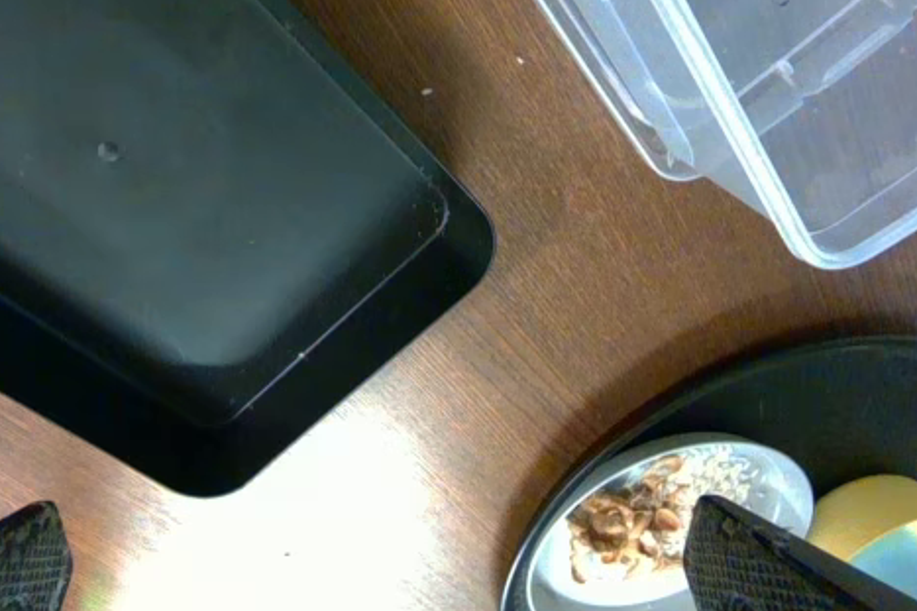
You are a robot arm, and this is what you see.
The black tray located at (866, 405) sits 0.416 m from the gripper's fingertips.
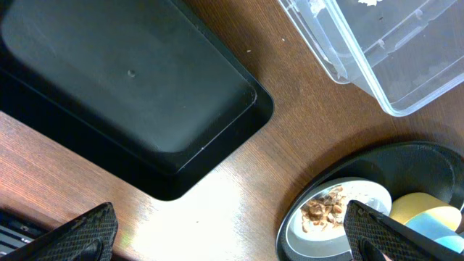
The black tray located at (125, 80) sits 0.224 m from the gripper's fingertips.
